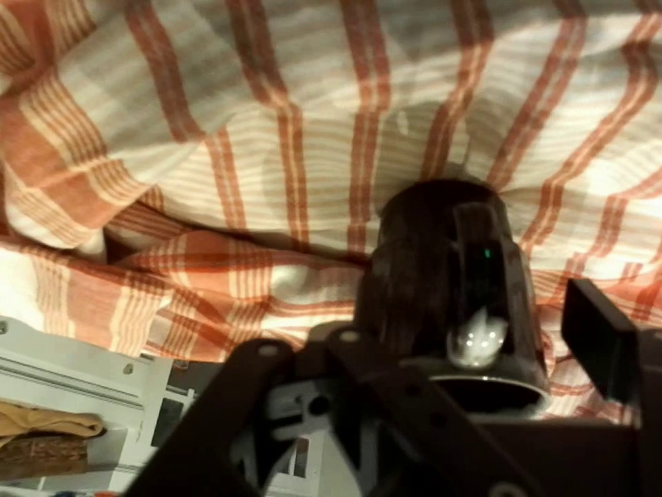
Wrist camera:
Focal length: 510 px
At what distance from the camera does the mug located at (444, 277) appear?
a: 16 centimeters
b: 24 centimeters
a: 16 centimeters

What is the Euclidean distance between pixel (577, 41) and the mug located at (444, 277)?
a: 8 centimeters
b: 15 centimeters
a: 8 centimeters

Say how far pixel (91, 362) is from pixel (7, 304).
a: 16 centimeters
b: 162 centimeters
c: 74 centimeters
d: 34 centimeters
b: 162 centimeters

Which has the lower depth value, pixel (247, 225) or pixel (577, 41)?
a: pixel (577, 41)
b: pixel (247, 225)
a: pixel (577, 41)

Pixel (91, 362) closer than pixel (76, 233)?
a: No
b: Yes
a: No

Looking at this photo, what's the depth of pixel (129, 328)?
a: 51 centimeters
b: 28 centimeters
c: 94 centimeters
b: 28 centimeters

Compute the norm of the vector from pixel (129, 328) to pixel (166, 301).
a: 11 centimeters
b: 5 centimeters
c: 8 centimeters
d: 4 centimeters
b: 5 centimeters

What's the distance from my viewpoint to pixel (166, 301)?
a: 6 centimeters
b: 12 centimeters
c: 24 centimeters
d: 47 centimeters
c: 24 centimeters

